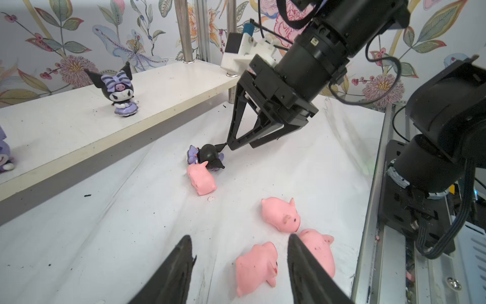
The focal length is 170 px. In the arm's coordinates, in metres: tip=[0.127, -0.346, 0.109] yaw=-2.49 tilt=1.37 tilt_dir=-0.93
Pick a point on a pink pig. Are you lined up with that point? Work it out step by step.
Pink pig: pixel (257, 268)
Going straight down, the gripper lands at: (234, 295)
Gap right in the image ≈ 0.019 m
Gap up in the image ≈ 0.015 m
Image right, in the arm's axes = (cos(yaw), sin(yaw)) = (cos(-2.49), sin(-2.49)) = (-0.795, -0.606)
Image up, in the arm's axes = (-sin(yaw), cos(yaw)) = (0.606, -0.795)
Move = gap right × image right + gap up × image up = 0.019 × (-0.795, -0.606) + 0.015 × (0.606, -0.795) = (-0.006, -0.023) m
Target = tip + move = (0.127, -0.346) + (-0.006, -0.023) = (0.121, -0.369) m
Length of the move = √((-0.006)² + (-0.023)²) = 0.024 m
Lined up (within 0.02 m)? 0.024 ≥ 0.02, so no
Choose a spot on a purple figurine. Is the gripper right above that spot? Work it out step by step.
Purple figurine: pixel (115, 86)
Going straight down, the gripper lands at: (234, 295)
Gap right in the image ≈ -0.165 m
Gap up in the image ≈ 0.186 m
Image right, in the arm's axes = (cos(yaw), sin(yaw)) = (cos(-2.49), sin(-2.49)) = (-0.795, -0.606)
Image up, in the arm's axes = (-sin(yaw), cos(yaw)) = (0.606, -0.795)
Move = gap right × image right + gap up × image up = -0.165 × (-0.795, -0.606) + 0.186 × (0.606, -0.795) = (0.244, -0.048) m
Target = tip + move = (0.127, -0.346) + (0.244, -0.048) = (0.371, -0.394) m
Length of the move = √(0.244² + (-0.048)²) = 0.249 m
Lined up (within 0.02 m)? 0.249 ≥ 0.02, so no
